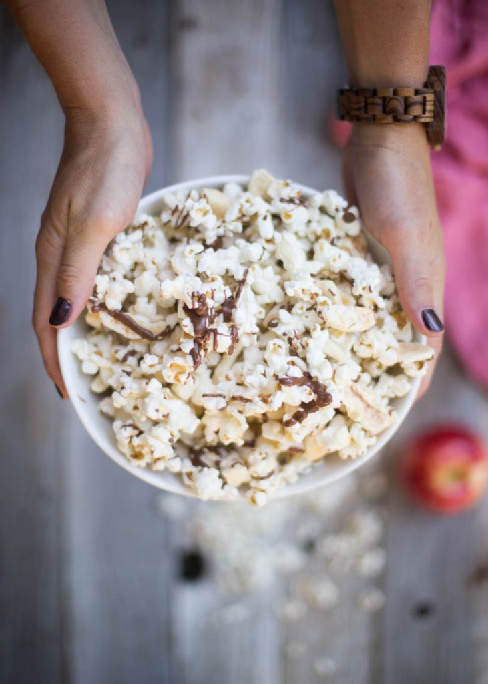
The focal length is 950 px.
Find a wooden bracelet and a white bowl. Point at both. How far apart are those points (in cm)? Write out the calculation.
Wooden bracelet: pixel (400, 105), depth ≈ 63.5 cm
White bowl: pixel (172, 479), depth ≈ 60.7 cm
Difference in the image plane ≈ 28.8 cm
Depth difference = 63.5 - 60.7 = 2.8 cm
Total distance = √(difference in the image plane² + depth difference²) = √(28.8² + 2.8²) = 28.9 cm
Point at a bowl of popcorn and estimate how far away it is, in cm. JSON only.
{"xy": [241, 341], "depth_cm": 58.0}
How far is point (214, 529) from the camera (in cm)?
79.1
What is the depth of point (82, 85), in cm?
62.4
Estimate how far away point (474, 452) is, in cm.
78.8
